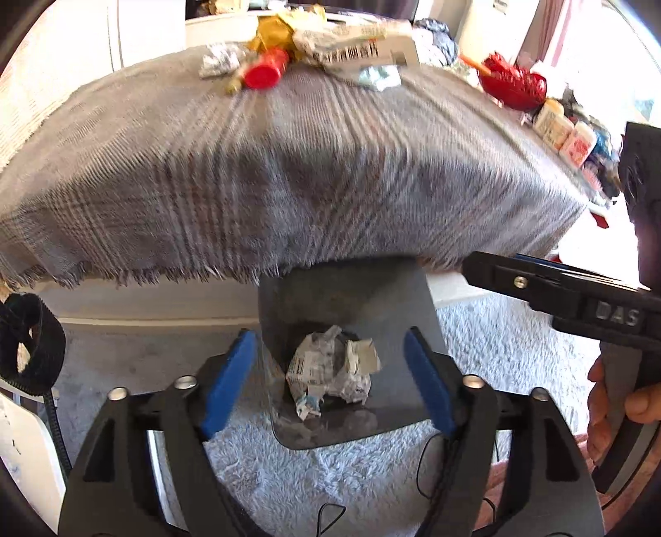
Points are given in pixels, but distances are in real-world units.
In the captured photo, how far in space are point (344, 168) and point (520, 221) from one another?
240 mm

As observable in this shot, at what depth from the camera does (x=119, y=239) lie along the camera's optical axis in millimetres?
159

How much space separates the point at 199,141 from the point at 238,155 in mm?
30

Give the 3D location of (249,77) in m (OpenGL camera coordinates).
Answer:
(-0.073, 0.170, -0.174)

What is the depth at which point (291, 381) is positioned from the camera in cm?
36.7

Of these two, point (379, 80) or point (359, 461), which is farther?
point (359, 461)

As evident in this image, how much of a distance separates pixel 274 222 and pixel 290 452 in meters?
0.39

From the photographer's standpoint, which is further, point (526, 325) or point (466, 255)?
point (526, 325)

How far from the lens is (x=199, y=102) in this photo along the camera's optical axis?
0.16m

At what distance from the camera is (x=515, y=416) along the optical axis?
2.02 inches

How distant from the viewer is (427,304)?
0.27 m

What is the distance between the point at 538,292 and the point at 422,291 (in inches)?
7.85

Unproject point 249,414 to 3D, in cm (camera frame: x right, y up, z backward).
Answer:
(-14.1, -25.6, -37.1)

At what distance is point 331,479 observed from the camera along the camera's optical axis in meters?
0.33

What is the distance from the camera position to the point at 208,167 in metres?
0.14

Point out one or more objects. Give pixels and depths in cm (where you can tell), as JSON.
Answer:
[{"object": "dark bin", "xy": [347, 432], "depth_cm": 19.6}, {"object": "pale rug", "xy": [495, 355], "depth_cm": 50.1}, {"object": "red basket", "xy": [512, 83]}, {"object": "table", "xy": [288, 165], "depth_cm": 14.7}, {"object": "red container", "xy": [266, 70], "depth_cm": 17.1}]

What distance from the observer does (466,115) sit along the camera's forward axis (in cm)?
25.0

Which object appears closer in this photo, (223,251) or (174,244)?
(174,244)
